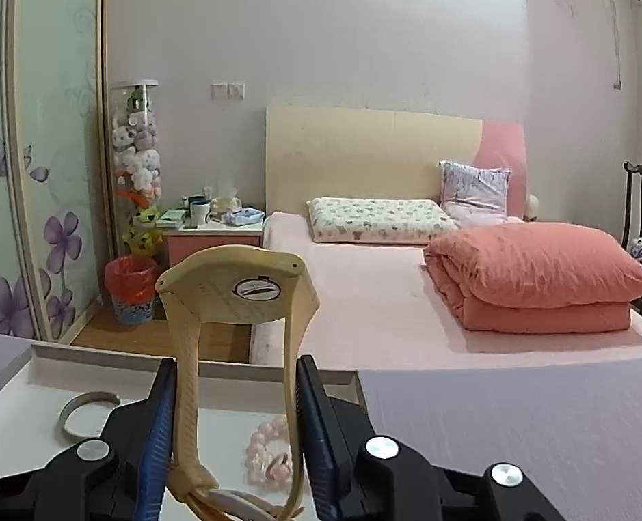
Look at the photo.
> Give me the depth of the lavender table at (547, 469). (in centimetres) Answer in a sentence.
Relative to the camera, the lavender table at (547, 469) sits at a depth of 29 cm.
> Give me the depth of the cream watch at (239, 291). (in centimetres) Answer in a sentence.
Relative to the camera, the cream watch at (239, 291) sits at a depth of 12 cm.
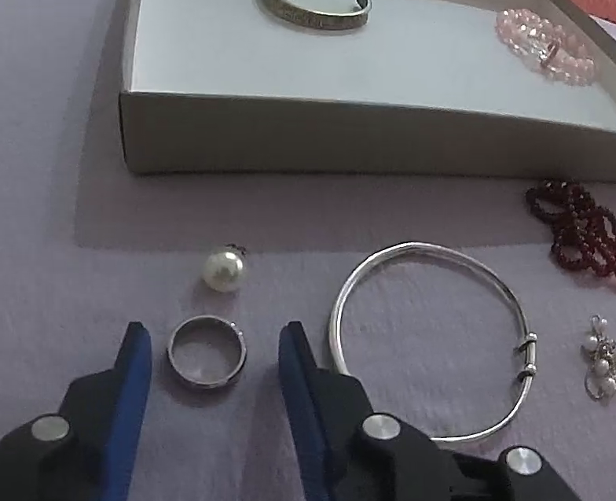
> Give me the depth of the spot at (466, 420). (in centimetres) Answer in a sentence.
Relative to the camera, the spot at (466, 420) sits at a depth of 13 cm.
> Give me the depth of the spot at (217, 415). (in centimetres) Answer in a sentence.
Relative to the camera, the spot at (217, 415) sits at a depth of 12 cm.
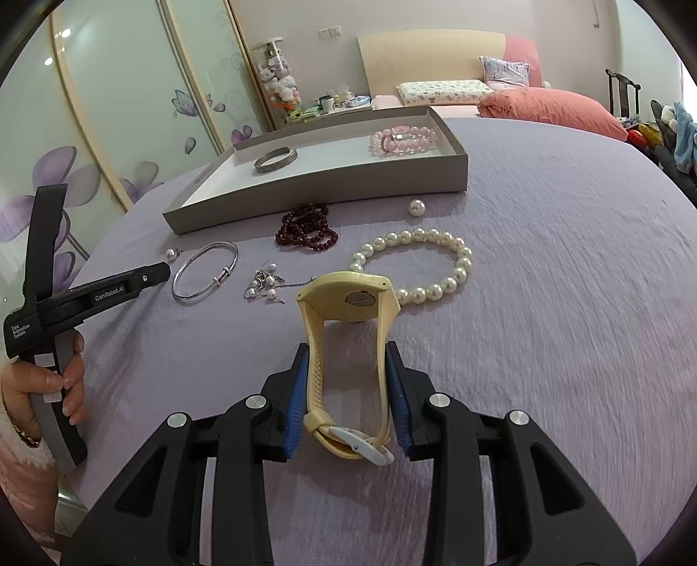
> Give me the depth of the tray at (458, 163). (in centimetres) Answer in a sentence.
Relative to the camera, the tray at (458, 163) sits at a depth of 19 cm.
> Give me the depth of the yellow watch at (349, 340). (in centimetres) Answer in a sentence.
Relative to the camera, the yellow watch at (349, 340) sits at a depth of 14 cm.
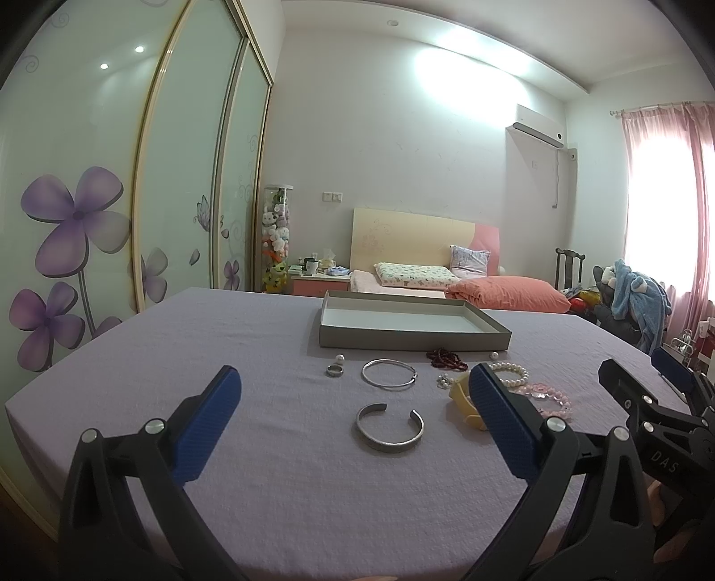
> Give me the depth of the silver cuff at (389, 425). (in centimetres) Answer in a sentence.
Relative to the camera, the silver cuff at (389, 425) sits at a depth of 25 cm.
> Give me the depth of the empty grey tray at (411, 344). (in centimetres) Answer in a sentence.
Relative to the camera, the empty grey tray at (411, 344) sits at a depth of 41 cm.
